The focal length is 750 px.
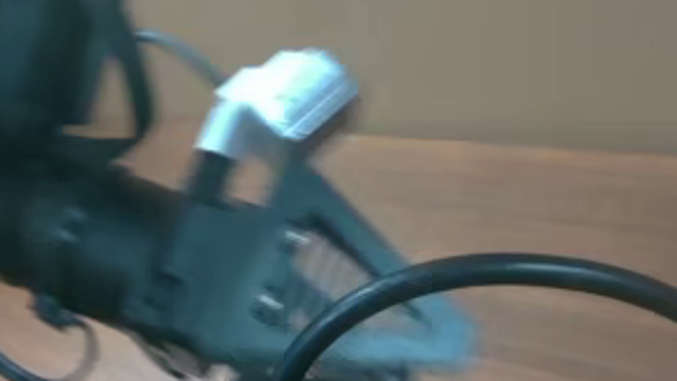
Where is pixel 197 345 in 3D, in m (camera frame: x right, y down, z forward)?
(-0.040, 0.043, 0.209)

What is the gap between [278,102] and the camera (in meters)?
0.280

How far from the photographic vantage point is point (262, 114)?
277mm

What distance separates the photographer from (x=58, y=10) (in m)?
0.250

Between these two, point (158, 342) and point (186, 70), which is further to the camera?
point (186, 70)

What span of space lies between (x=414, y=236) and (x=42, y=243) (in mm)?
418

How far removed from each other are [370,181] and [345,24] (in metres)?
0.151

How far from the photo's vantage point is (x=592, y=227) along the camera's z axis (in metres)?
0.580

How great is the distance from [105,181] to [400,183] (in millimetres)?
454

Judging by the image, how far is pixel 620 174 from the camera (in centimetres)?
61.8

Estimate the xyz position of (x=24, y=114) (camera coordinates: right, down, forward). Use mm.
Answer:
(-110, -27, 252)

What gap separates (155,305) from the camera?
0.725 feet

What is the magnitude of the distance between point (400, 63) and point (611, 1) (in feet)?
0.658

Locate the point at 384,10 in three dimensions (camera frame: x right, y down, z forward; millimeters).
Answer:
(41, -163, 675)

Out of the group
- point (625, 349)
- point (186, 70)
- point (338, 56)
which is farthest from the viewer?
point (186, 70)

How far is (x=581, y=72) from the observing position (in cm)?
62.2

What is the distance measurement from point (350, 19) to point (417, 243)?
22.4 cm

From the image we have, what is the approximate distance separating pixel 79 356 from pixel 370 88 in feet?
1.208

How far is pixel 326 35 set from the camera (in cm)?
72.6

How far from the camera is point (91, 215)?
248 millimetres

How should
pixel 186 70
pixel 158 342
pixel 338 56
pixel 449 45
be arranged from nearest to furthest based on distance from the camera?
pixel 158 342, pixel 449 45, pixel 338 56, pixel 186 70

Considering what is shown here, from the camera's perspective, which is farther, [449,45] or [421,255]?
[449,45]

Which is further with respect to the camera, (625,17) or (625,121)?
(625,121)
